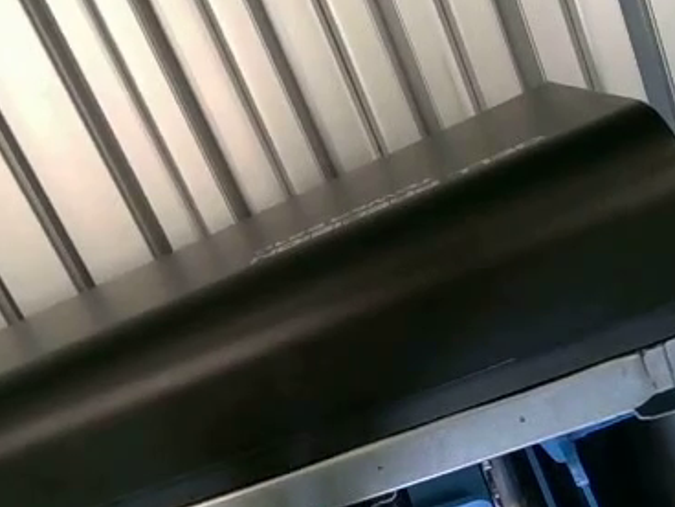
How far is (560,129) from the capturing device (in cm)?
13.7

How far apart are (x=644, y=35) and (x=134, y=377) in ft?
0.767

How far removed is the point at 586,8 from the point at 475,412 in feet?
0.650

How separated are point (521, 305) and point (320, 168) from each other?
0.586ft

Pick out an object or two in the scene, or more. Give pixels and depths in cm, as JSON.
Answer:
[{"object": "black case wall", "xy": [226, 349], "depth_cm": 13.5}]

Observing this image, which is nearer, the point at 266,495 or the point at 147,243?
the point at 266,495

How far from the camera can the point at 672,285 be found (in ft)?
0.416

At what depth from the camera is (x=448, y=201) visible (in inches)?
5.22

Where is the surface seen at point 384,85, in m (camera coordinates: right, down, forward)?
(0.017, -0.064, 0.289)

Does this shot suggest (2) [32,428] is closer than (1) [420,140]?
Yes

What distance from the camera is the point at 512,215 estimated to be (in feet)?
0.421

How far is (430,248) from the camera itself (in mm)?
130

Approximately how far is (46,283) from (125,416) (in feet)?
0.652

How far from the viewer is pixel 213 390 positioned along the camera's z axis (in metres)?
0.135

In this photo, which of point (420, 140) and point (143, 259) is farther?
point (143, 259)

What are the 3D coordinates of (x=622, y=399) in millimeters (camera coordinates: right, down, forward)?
(51, 27, 134)

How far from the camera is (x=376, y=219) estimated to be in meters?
0.137

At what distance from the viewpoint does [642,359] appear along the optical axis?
0.433 ft
